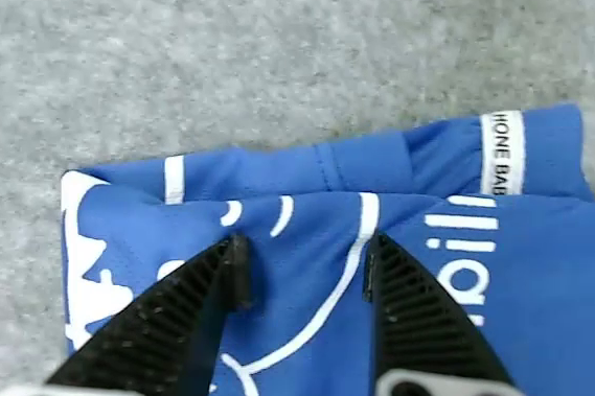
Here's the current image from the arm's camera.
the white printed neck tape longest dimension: 0.023m
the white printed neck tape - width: 0.012m
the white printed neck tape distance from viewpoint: 0.133m
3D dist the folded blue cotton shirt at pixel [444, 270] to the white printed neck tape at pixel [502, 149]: 0.038m
